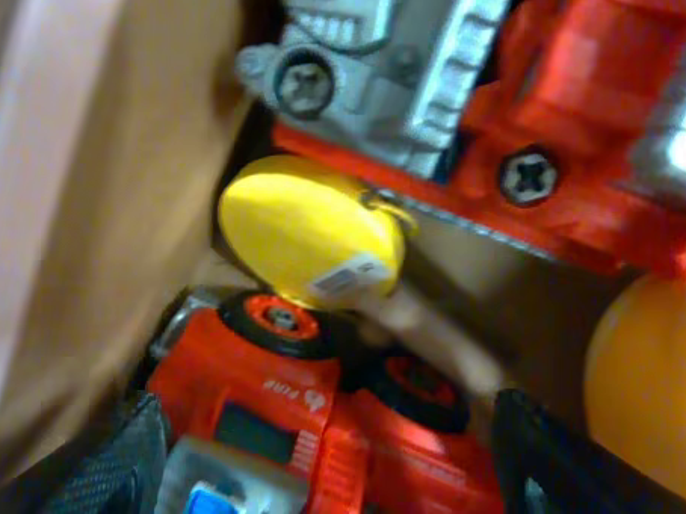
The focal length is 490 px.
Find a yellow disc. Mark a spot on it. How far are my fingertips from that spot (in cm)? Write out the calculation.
Where the fingertips would meet: pixel (327, 416), depth ~ 9.5 cm
Yellow disc: pixel (316, 239), depth ~ 12.5 cm
Ahead = object depth - fingertip depth = 12.5 - 9.5 = 3.0 cm
Right of the fingertips ~ -0.3 cm
Down from the fingertips ~ -3.5 cm
Distance = sqrt(ahead**2 + right**2 + down**2) = sqrt(3.0**2 + (-0.3)**2 + (-3.5)**2) = 4.6 cm
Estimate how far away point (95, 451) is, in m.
0.070
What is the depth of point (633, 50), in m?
0.070
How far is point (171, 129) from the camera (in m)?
0.082
